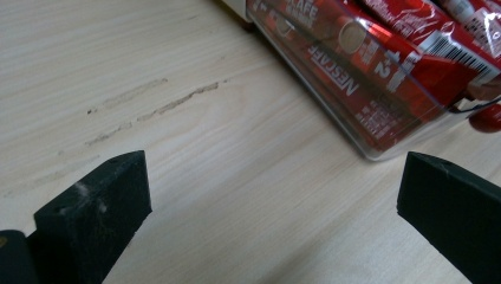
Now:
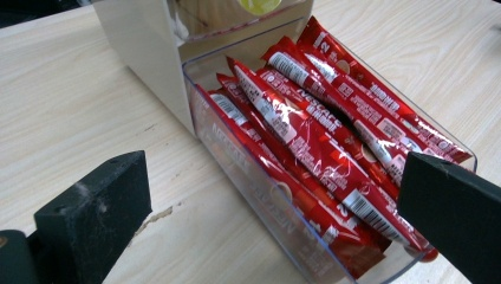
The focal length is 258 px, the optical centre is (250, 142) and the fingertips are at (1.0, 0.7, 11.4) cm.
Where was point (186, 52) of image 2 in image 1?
out of view
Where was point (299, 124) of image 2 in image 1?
out of view
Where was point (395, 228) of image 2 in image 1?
[482, 59]
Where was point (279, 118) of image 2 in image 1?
out of view
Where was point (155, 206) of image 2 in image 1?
[199, 81]
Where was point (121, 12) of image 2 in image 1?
out of view
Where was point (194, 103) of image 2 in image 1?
out of view
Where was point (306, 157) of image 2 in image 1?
[379, 5]
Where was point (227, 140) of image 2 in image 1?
out of view
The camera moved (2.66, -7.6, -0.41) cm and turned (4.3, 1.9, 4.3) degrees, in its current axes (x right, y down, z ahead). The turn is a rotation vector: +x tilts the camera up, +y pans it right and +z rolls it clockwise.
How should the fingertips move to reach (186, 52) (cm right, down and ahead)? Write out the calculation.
In image 1: out of view, so can't triangulate
Estimated depth ≈ 15.1 cm
Right of the camera = (x − centre x) × depth ÷ focal length = (186 − 250) × 15.1 ÷ 258 = -3.7 cm
Down from the camera = (y − centre y) × depth ÷ focal length = (52 − 142) × 15.1 ÷ 258 = -5.3 cm
Offset = (right, down, depth) − fingertips = (-3.7, -5.3, 15.1) − (1.0, 0.7, 11.4) = (-4.7, -6.0, 3.7) cm
If I closed now, would that point be between the fingertips? no
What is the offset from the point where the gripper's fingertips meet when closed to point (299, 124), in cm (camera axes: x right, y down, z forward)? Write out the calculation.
In image 1: out of view, so can't triangulate
Estimated depth ≈ 14.9 cm
Right of the camera = (x − centre x) × depth ÷ focal length = (299 − 250) × 14.9 ÷ 258 = 2.8 cm
Down from the camera = (y − centre y) × depth ÷ focal length = (124 − 142) × 14.9 ÷ 258 = -1.0 cm
Offset = (right, down, depth) − fingertips = (2.8, -1.0, 14.9) − (1.0, 0.7, 11.4) = (1.8, -1.7, 3.5) cm
If I closed now, would that point be between the fingertips? no
